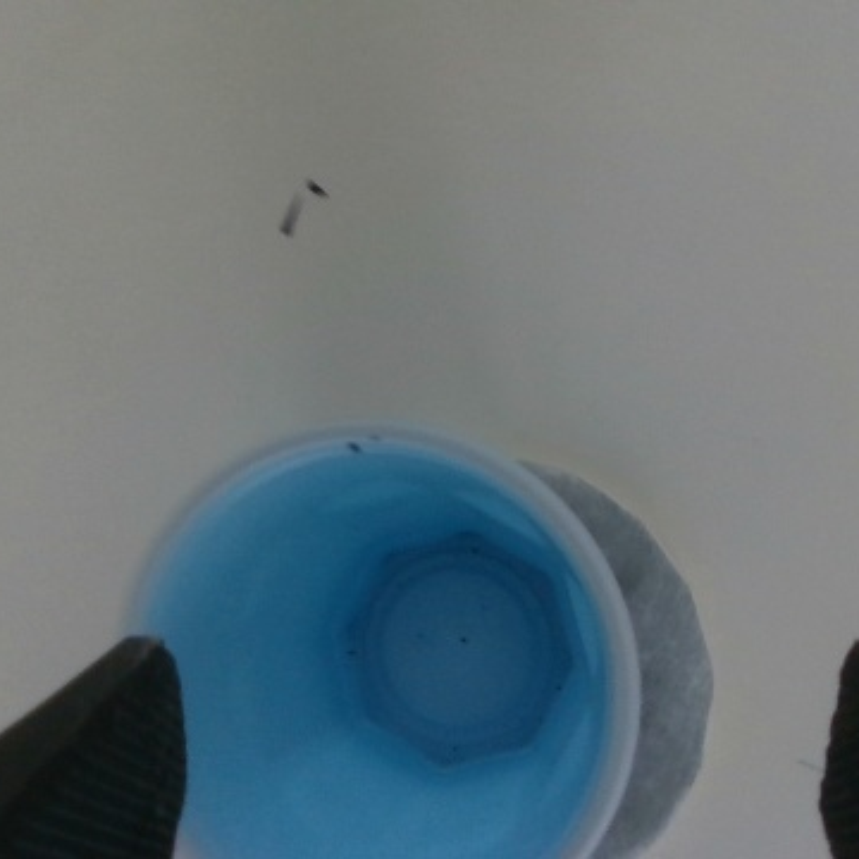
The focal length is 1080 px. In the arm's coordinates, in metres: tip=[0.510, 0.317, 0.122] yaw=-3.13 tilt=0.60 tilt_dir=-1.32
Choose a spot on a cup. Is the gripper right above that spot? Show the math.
Cup: pixel (380, 604)
Where the gripper would land: (554, 709)
Offset right in the image ~ -0.034 m
Offset up in the image ~ 0.019 m
Image right, in the arm's axes = (cos(yaw), sin(yaw)) = (cos(-3.13), sin(-3.13)) = (-1.000, -0.012)
Image up, in the arm's axes = (-sin(yaw), cos(yaw)) = (0.012, -1.000)
Move = offset right * image right + offset up * image up = -0.034 * (-1.000, -0.012) + 0.019 * (0.012, -1.000) = (0.034, -0.019) m
New position = tip + move = (0.510, 0.317) + (0.034, -0.019) = (0.544, 0.298) m
Distance to move = sqrt(0.034**2 + (-0.019)**2) = 0.039 m
Lined up (within 0.02 m)? 0.039 >= 0.02, so no
